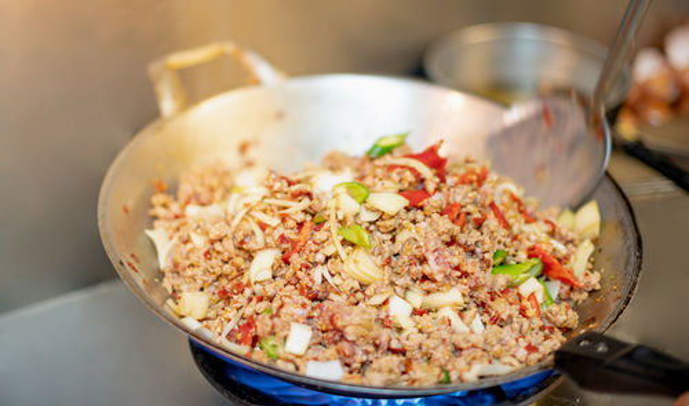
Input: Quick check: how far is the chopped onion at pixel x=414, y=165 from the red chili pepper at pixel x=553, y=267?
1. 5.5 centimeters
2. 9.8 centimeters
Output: 2
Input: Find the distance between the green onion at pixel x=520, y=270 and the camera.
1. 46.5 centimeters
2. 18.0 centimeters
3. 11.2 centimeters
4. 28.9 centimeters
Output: 1
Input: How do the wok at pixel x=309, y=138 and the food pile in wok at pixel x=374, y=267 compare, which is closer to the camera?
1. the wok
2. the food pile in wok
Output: 2
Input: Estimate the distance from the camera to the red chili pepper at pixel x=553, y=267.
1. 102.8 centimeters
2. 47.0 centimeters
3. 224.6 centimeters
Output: 2
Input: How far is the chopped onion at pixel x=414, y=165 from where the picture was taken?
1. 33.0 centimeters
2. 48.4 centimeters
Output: 2
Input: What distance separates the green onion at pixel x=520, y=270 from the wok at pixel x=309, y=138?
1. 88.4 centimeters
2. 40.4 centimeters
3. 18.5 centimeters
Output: 3
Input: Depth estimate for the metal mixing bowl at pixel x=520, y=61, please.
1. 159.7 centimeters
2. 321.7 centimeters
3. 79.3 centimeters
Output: 3
